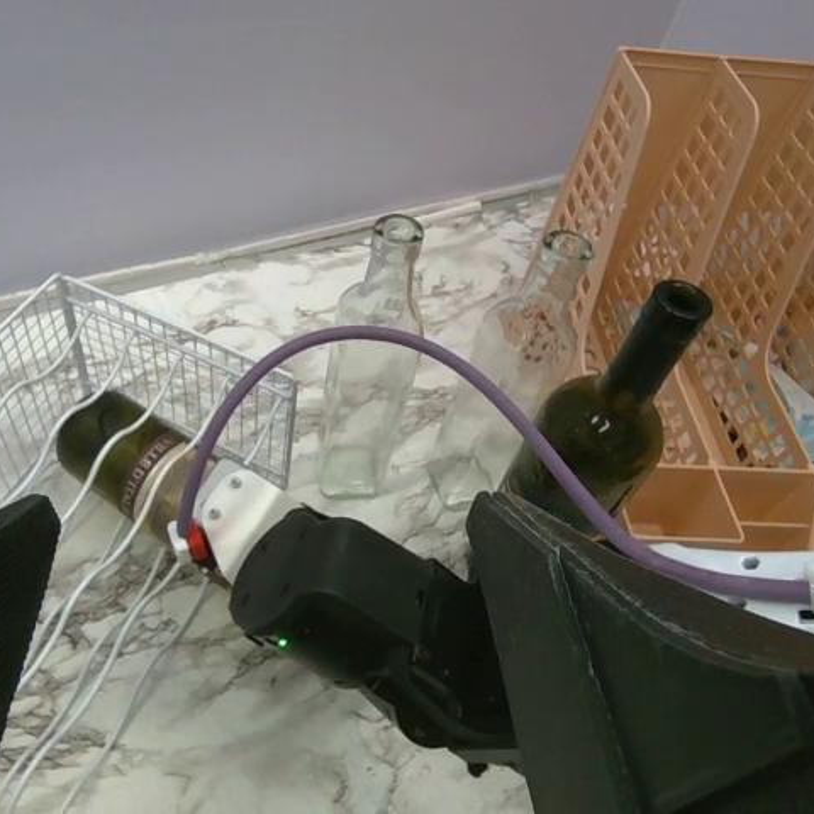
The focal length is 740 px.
The distance from the fingertips to the wine bottle near [121, 455] is thirty-seven centimetres.
